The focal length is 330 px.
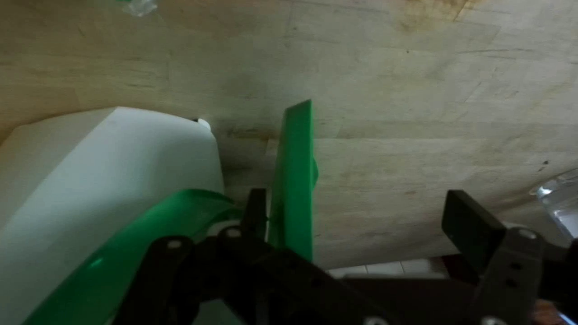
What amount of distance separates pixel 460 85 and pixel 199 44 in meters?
0.20

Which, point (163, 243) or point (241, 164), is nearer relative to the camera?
point (163, 243)

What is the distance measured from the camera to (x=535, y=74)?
26.8cm

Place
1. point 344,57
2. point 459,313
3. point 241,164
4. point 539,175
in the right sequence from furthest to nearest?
1. point 539,175
2. point 241,164
3. point 344,57
4. point 459,313

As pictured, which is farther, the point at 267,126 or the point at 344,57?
the point at 267,126

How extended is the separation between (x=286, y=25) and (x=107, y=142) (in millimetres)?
123

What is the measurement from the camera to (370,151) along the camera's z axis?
312 mm

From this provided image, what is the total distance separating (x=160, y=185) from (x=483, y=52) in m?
0.24

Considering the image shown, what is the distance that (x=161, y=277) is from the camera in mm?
92

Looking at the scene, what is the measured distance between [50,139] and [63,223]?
0.198 feet

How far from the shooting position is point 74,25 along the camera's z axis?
0.17m

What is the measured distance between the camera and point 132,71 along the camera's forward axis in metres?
0.20

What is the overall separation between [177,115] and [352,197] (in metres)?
0.22

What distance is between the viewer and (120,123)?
0.20 m

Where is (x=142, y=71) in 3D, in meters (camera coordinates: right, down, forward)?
(-0.090, -0.055, 0.198)

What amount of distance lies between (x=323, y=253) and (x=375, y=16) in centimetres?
39.0

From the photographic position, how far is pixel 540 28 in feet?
0.75

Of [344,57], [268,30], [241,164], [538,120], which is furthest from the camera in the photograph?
[538,120]

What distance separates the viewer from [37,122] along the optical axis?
0.693 feet

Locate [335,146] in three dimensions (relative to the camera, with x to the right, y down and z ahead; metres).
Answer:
(0.039, -0.016, 0.295)

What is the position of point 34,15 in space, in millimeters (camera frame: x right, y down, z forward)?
(-126, -73, 163)

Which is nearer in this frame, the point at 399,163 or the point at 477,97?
the point at 477,97

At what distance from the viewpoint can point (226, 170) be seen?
296 millimetres
